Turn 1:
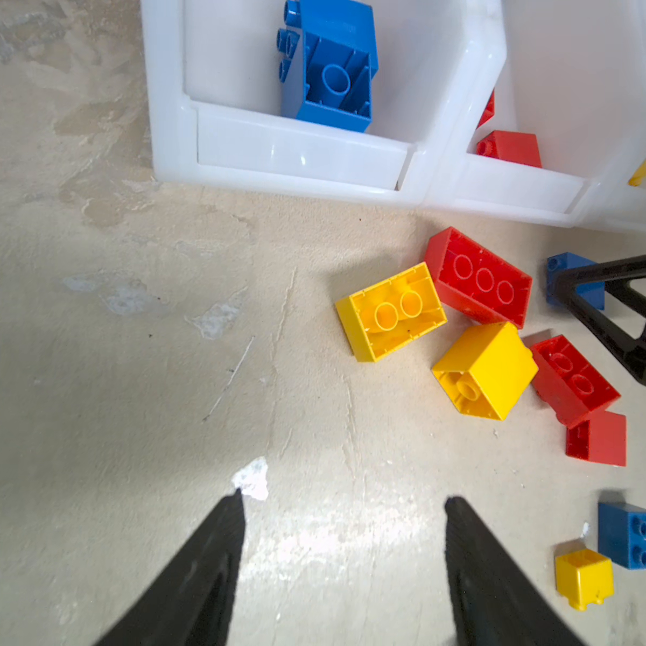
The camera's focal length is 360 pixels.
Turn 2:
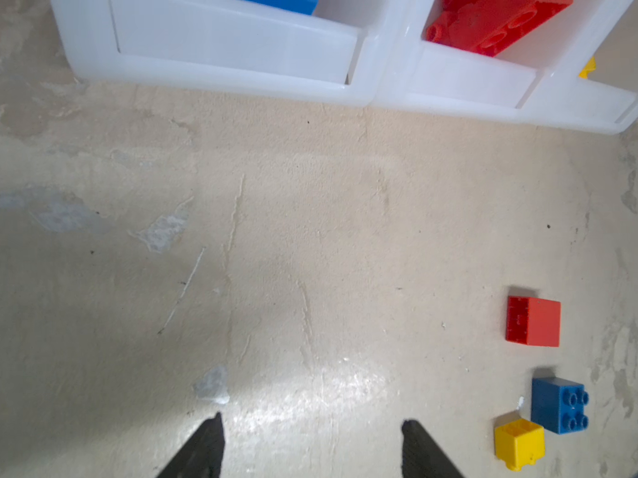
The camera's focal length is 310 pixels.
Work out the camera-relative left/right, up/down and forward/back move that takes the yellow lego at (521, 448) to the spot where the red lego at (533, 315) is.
right 16 mm / up 82 mm / forward 11 mm
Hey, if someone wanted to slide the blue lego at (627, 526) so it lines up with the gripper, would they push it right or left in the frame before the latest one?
left
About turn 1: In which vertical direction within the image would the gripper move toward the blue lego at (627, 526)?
down
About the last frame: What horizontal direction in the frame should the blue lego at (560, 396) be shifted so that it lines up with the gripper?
left
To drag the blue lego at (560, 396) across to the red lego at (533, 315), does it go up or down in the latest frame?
up
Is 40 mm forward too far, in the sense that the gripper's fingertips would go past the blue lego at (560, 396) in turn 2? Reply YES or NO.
NO
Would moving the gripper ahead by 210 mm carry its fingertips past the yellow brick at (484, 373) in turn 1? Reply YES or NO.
YES
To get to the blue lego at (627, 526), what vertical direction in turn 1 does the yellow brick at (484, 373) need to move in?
down
